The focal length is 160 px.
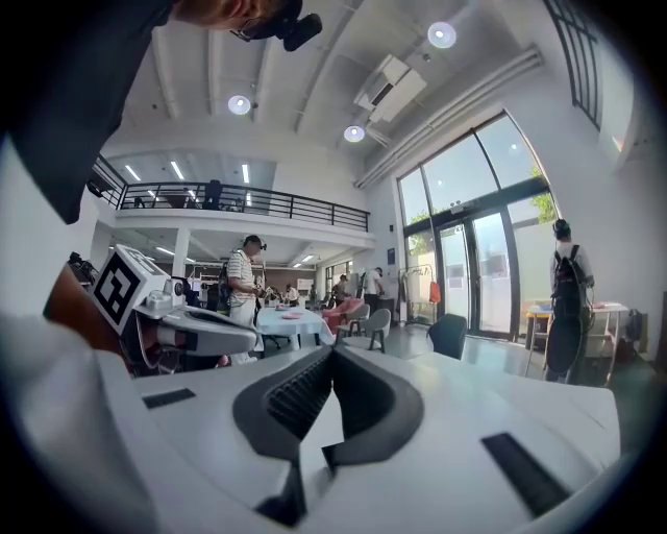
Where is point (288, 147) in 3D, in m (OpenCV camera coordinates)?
(-1.606, -4.103, 4.396)

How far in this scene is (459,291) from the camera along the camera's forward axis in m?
2.863

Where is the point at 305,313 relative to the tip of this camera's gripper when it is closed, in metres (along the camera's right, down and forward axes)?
(-0.362, 0.477, 1.762)

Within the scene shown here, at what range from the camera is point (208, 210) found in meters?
3.148

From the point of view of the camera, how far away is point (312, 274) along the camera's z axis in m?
6.568

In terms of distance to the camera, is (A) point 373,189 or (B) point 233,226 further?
(A) point 373,189

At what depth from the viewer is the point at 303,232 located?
13.386ft

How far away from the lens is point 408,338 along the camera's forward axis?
9.941ft

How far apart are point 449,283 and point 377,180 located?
4025 millimetres

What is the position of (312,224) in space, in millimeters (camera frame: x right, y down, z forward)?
(-648, -1221, 4141)

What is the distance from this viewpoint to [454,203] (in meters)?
2.950

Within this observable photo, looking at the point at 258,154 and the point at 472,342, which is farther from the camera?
the point at 258,154

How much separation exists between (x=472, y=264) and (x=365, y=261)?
3.308 meters

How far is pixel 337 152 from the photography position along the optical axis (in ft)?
16.719

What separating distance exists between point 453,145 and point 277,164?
197.31 inches

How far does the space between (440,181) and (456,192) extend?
59.7 centimetres

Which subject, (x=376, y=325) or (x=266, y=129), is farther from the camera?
(x=266, y=129)

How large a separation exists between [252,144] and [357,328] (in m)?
5.987

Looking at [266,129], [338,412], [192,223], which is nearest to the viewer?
[338,412]

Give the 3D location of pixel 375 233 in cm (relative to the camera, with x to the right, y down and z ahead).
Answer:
(129.3, -120.4, 499.6)

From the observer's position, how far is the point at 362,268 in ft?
18.123

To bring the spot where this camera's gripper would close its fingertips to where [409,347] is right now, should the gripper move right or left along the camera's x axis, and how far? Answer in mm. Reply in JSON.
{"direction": "right", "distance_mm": 1328}

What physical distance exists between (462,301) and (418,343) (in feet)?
4.285

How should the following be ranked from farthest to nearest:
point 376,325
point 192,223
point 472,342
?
point 192,223
point 472,342
point 376,325

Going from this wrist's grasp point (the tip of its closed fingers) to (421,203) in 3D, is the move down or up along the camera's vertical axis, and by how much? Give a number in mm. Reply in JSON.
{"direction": "up", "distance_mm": 1850}

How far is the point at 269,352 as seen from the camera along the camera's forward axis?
224.2 centimetres

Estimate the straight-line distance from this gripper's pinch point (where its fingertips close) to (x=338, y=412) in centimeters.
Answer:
36.8
